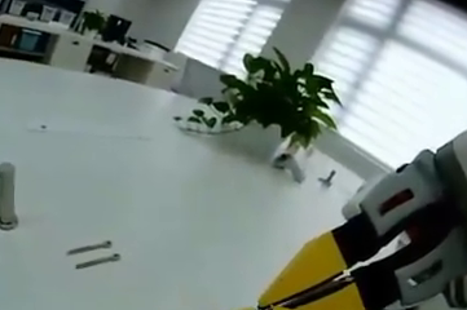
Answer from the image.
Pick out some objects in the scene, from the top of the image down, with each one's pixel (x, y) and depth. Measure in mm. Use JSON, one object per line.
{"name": "green potted plant", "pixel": [91, 22], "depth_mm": 2238}
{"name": "black computer monitor", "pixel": [115, 29], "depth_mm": 2743}
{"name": "green potted plant", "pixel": [276, 101], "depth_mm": 843}

